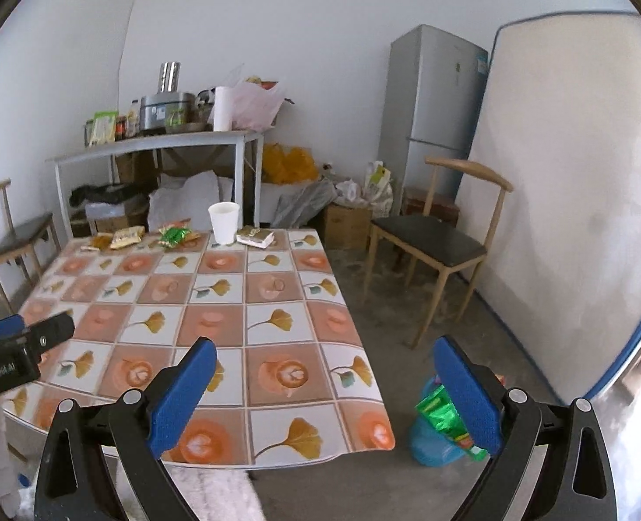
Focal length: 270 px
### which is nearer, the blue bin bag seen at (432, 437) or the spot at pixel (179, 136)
the blue bin bag seen at (432, 437)

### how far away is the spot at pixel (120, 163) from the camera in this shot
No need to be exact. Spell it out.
one hundred fifty centimetres

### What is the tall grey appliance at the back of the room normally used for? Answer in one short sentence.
It is used to keep food and drinks cold.

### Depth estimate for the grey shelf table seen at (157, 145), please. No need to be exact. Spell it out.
eighty-nine centimetres

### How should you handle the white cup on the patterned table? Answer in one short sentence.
Grip it gently around the sides and keep it upright in case there is something in it.

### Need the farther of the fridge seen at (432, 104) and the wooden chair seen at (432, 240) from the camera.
the fridge

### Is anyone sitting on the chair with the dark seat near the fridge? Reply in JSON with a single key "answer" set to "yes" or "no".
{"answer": "no"}

